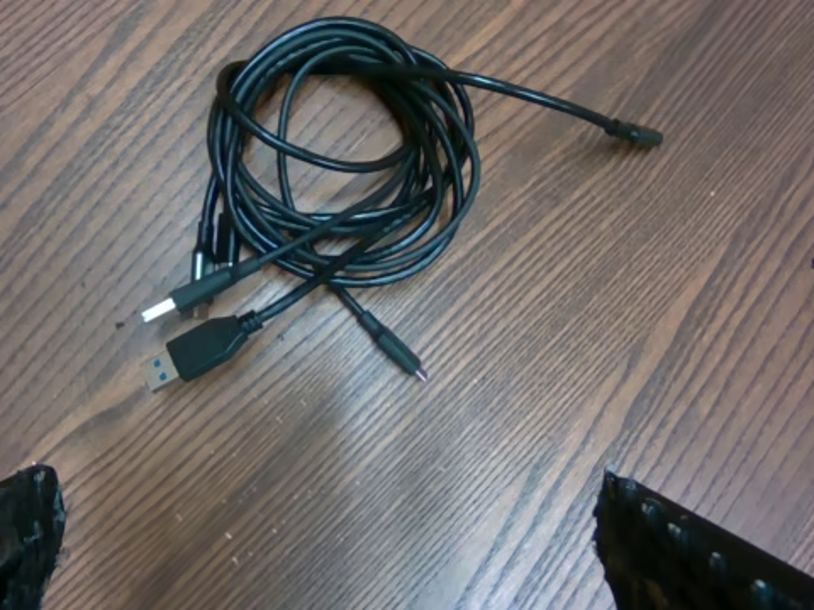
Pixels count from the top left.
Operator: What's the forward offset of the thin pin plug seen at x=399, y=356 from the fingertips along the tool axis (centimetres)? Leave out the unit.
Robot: 14.0
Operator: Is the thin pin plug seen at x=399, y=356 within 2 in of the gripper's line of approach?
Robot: no
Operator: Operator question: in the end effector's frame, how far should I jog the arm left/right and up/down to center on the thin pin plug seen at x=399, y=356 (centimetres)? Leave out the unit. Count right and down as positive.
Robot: [2.7, 5.6]
